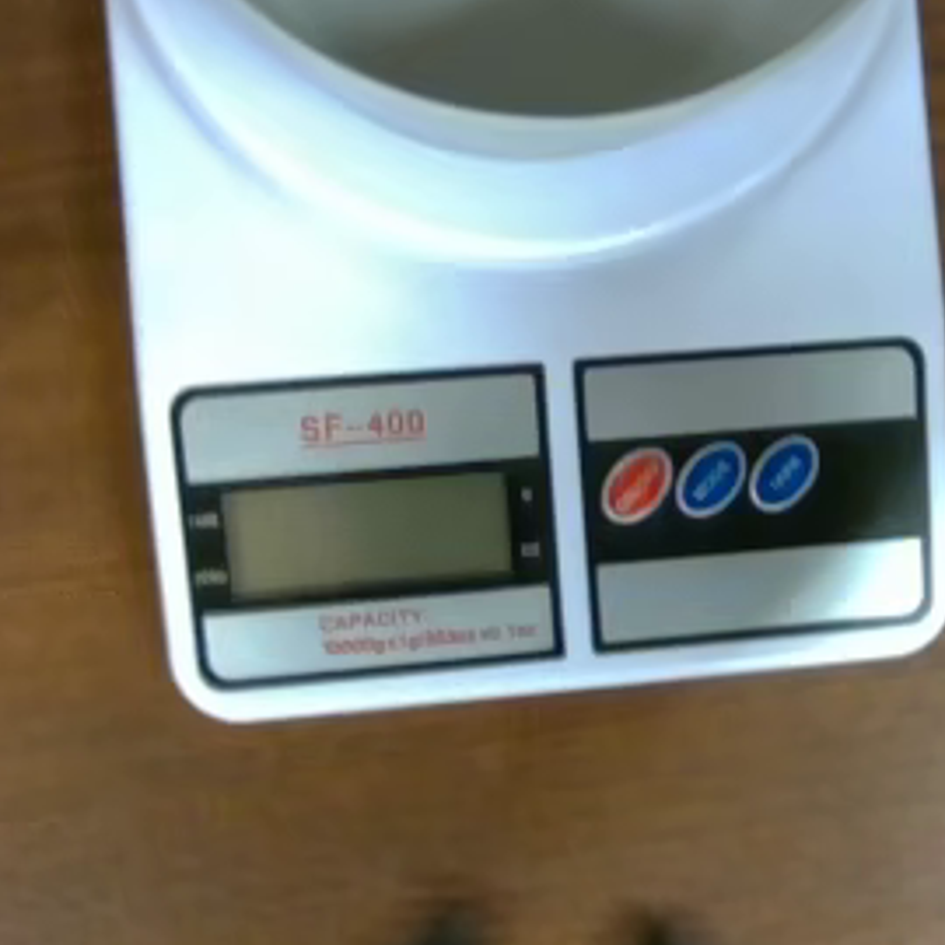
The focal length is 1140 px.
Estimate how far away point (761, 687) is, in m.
0.238
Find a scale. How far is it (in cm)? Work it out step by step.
Pixel: (547, 344)
Endpoints: (133, 328), (939, 265)
Size in pixels = sqrt((939 - 133)^2 + (328 - 265)^2) = 808 px
Actual size: about 15.2 cm
Distance from the camera = focal length * actual size / size in pixels = 1140 * 15.2 / 808 = 21.4 cm
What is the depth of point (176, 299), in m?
0.204
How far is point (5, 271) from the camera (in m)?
0.224
